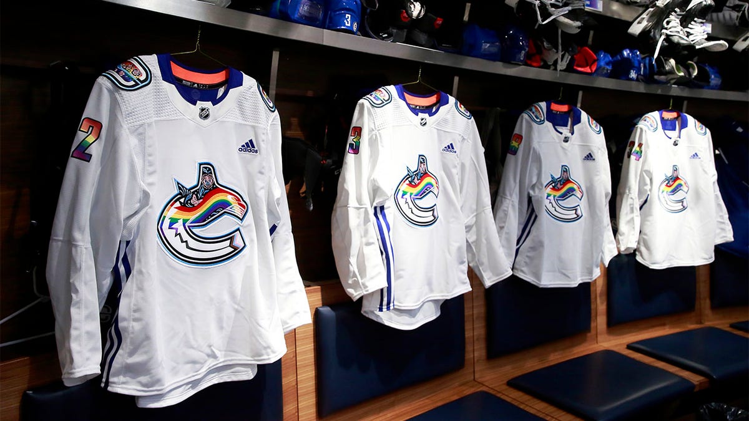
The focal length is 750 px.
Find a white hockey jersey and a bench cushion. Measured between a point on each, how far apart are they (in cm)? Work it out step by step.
White hockey jersey: pixel (175, 234), depth ≈ 175.5 cm
Bench cushion: pixel (381, 353), depth ≈ 226.4 cm
Difference in the image plane ≈ 61.2 cm
Depth difference = 226.4 - 175.5 = 50.9 cm
Total distance = √(difference in the image plane² + depth difference²) = √(61.2² + 50.9²) = 79.6 cm
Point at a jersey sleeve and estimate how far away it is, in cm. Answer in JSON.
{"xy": [91, 231], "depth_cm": 166.8}
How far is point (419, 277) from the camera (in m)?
2.21
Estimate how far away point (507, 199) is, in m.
2.56
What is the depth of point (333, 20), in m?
2.03
